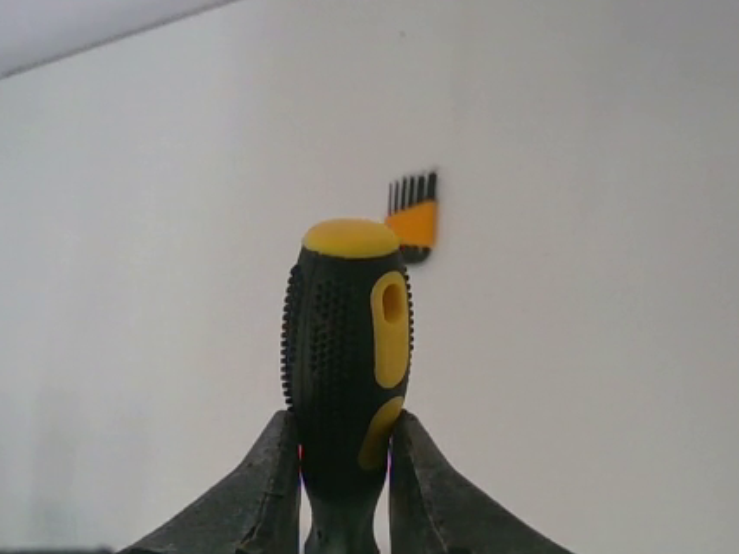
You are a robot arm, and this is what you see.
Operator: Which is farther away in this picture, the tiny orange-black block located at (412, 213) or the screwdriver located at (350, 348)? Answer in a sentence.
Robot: Out of the tiny orange-black block located at (412, 213) and the screwdriver located at (350, 348), the one further from the camera is the tiny orange-black block.
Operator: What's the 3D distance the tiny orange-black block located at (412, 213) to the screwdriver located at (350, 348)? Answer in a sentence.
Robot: Between the tiny orange-black block located at (412, 213) and the screwdriver located at (350, 348), the distance is 32.5 centimeters.
